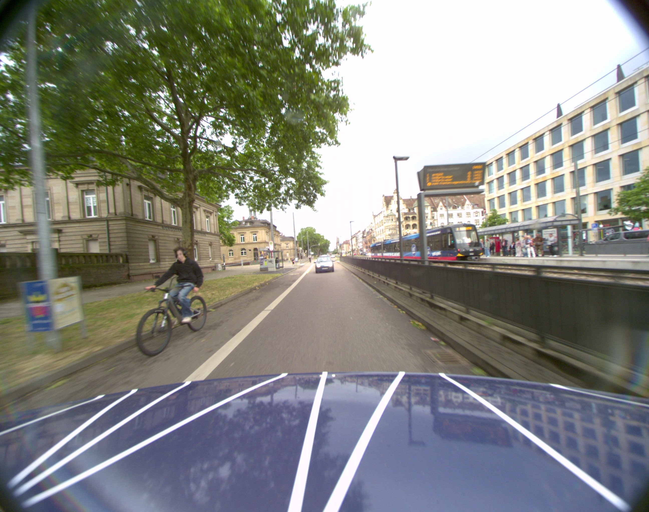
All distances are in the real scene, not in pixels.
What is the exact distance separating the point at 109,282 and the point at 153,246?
5596 mm

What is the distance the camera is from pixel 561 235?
665 inches

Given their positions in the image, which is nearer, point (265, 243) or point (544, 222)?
point (544, 222)

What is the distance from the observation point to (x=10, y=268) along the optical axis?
11.4 metres

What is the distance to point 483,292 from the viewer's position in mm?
3623

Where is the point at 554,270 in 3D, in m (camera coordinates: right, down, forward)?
(12.50, 0.66, 12.46)

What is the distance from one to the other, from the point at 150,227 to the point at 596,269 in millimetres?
30650

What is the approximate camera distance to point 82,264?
1474cm

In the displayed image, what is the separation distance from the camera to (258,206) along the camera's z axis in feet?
66.2

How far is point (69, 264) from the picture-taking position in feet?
45.9

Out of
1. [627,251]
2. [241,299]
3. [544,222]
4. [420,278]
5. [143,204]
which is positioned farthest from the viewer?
[143,204]

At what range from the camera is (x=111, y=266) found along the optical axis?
16.6 metres

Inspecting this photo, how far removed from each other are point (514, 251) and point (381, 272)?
57.3 feet

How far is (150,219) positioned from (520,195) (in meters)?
55.6

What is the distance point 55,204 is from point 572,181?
2317 inches

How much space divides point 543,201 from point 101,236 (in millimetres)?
56585

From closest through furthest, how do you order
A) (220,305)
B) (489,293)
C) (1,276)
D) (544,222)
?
(489,293) → (220,305) → (1,276) → (544,222)

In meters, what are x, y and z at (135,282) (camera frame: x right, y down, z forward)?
(-15.32, 1.96, 18.36)

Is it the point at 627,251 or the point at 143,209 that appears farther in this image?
the point at 143,209

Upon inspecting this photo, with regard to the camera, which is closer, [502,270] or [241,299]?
[241,299]

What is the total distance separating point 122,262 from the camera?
57.8 ft

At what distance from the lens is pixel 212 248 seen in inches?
1244

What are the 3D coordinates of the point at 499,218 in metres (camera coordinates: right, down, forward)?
(28.89, -6.72, 37.93)
